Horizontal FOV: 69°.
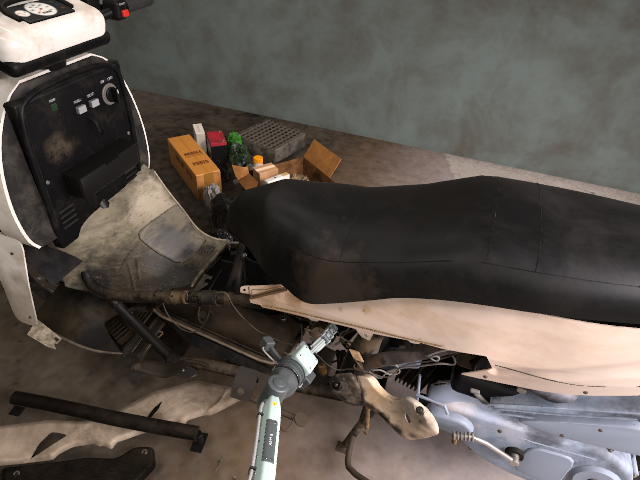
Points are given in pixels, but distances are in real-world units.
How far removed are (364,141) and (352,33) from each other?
632 mm

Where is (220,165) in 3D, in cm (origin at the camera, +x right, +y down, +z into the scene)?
(-53.7, -40.2, 252.6)

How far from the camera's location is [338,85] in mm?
2872

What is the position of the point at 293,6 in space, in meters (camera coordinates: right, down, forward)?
(-0.152, -1.343, 2.694)

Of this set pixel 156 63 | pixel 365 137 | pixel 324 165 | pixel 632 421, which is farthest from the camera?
pixel 156 63

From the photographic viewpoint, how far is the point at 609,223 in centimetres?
86.4

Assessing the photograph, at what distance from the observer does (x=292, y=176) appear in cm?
240.5

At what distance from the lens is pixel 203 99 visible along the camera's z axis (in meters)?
3.270

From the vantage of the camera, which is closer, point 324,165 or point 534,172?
point 324,165

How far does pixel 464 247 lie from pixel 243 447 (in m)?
0.921

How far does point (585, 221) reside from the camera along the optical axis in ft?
2.847

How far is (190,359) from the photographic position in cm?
129.7

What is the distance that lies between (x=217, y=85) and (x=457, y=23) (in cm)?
158.6

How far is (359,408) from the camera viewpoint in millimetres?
1480

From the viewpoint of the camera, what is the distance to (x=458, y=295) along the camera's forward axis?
85.2 cm

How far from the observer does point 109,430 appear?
136.3 centimetres

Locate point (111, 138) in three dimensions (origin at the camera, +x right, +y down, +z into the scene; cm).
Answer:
(-57.7, -28.1, 129.6)

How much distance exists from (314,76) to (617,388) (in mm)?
2475

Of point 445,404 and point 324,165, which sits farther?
point 324,165

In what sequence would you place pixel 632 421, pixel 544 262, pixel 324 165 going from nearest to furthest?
pixel 544 262
pixel 632 421
pixel 324 165

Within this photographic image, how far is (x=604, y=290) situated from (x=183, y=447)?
45.63 inches

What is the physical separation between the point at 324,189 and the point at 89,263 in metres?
0.722

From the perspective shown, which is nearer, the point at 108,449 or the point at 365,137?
the point at 108,449
